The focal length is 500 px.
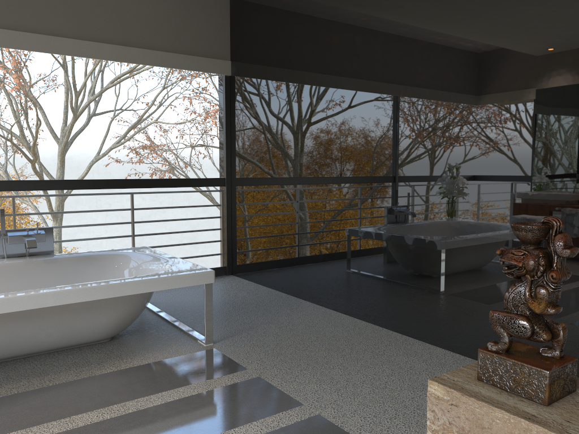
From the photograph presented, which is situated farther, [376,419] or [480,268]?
[480,268]

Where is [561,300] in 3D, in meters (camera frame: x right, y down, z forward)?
(1.43, 0.47, 2.64)

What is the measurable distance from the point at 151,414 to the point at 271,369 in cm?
78

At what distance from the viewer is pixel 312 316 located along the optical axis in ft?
13.2

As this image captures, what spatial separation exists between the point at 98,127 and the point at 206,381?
454 cm

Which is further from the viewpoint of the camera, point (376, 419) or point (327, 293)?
point (327, 293)

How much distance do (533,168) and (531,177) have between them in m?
0.05

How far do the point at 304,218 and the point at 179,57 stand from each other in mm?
2118

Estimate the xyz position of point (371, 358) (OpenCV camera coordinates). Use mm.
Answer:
(508, 912, 3117)

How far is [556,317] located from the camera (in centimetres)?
267

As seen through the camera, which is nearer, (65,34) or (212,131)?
(65,34)

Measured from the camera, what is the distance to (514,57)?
2.79 metres

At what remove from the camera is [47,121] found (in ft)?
54.3

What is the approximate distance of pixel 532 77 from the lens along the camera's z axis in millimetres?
2709

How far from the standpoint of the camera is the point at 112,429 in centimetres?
226

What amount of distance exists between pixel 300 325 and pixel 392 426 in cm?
153

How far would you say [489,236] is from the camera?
2.97 metres

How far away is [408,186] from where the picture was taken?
3455 mm

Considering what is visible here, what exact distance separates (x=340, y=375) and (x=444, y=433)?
1.81 metres

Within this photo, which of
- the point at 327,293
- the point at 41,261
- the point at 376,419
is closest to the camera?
the point at 376,419

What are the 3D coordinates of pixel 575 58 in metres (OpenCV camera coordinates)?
(1.44, -0.77, 2.52)

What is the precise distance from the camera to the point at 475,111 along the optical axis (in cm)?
300

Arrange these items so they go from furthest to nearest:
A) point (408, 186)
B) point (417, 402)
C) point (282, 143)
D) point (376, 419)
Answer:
point (282, 143), point (408, 186), point (417, 402), point (376, 419)
